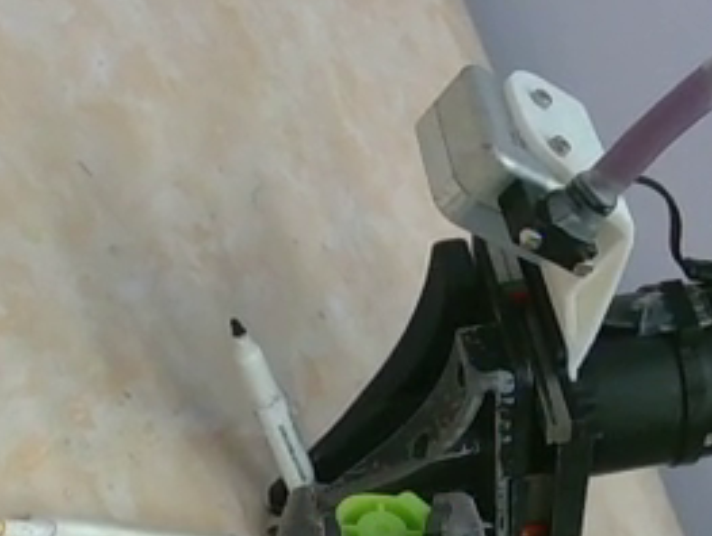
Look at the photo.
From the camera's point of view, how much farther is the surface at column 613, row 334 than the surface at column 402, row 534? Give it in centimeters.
20.1 centimetres
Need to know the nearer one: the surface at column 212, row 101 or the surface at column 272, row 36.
The surface at column 212, row 101
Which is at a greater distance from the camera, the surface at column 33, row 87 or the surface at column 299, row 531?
The surface at column 33, row 87
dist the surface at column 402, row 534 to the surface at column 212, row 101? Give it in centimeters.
37.0 centimetres
